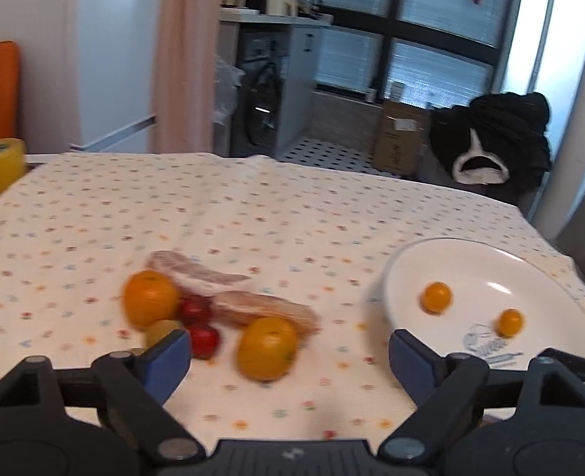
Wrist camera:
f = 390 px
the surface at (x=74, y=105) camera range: 78.9 cm
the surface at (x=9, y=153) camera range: 36.4 cm
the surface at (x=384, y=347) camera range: 27.1 cm
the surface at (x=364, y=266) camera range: 35.0 cm
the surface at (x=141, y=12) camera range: 87.1 cm
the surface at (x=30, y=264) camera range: 28.1 cm
